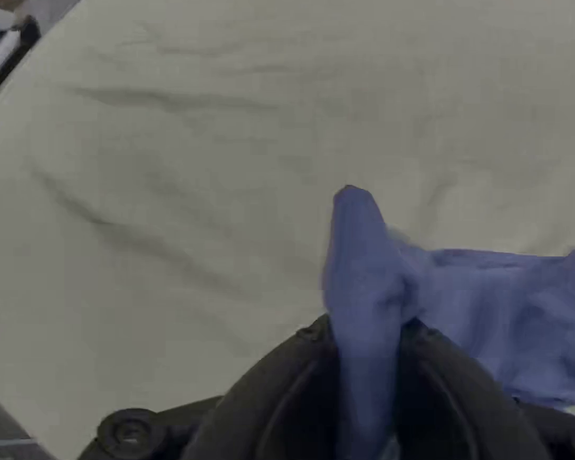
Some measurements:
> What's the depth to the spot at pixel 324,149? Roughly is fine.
31 cm
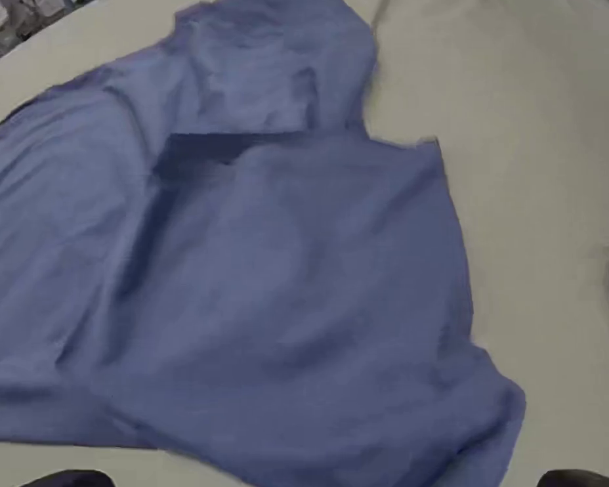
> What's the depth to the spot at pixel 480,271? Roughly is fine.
18 cm
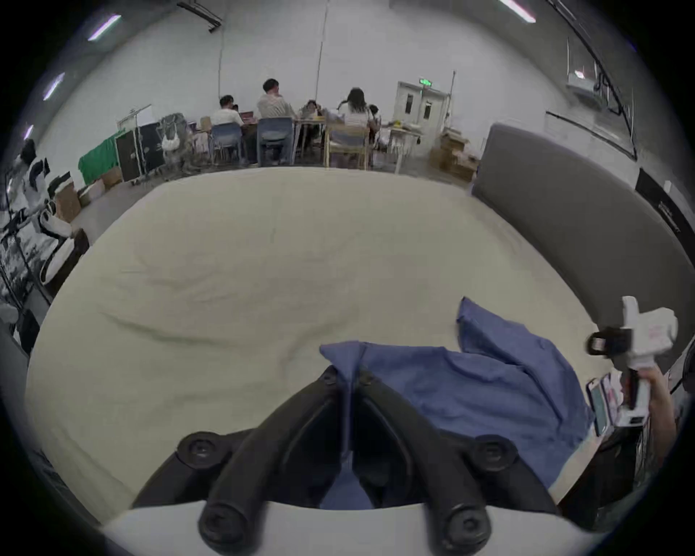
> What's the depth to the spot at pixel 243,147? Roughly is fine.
250 cm
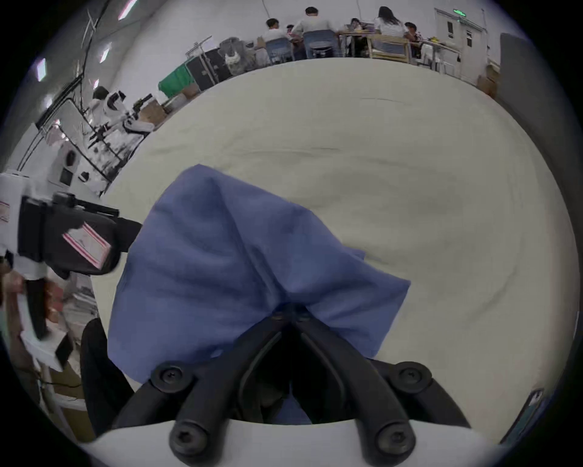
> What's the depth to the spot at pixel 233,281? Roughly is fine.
11 cm
